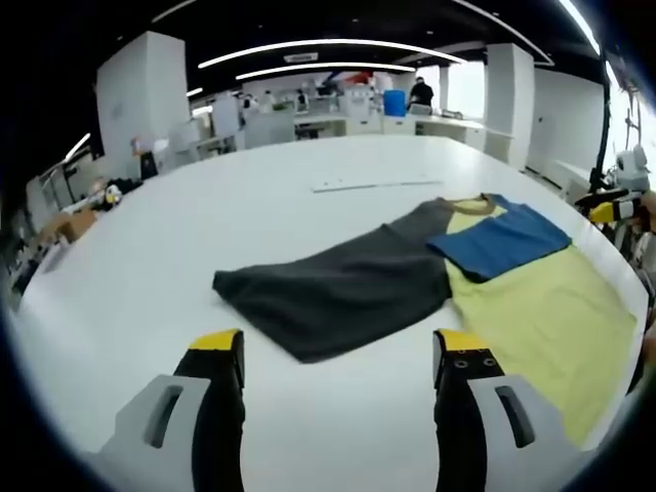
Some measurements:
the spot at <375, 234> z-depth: 27.6 centimetres
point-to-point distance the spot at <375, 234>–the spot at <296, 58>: 671.8 centimetres
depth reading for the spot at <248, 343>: 16.1 centimetres
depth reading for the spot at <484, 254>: 22.5 centimetres
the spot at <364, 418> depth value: 11.0 centimetres
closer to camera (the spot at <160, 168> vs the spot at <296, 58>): the spot at <160, 168>
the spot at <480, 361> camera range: 6.9 centimetres
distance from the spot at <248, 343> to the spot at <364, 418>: 11.2 centimetres
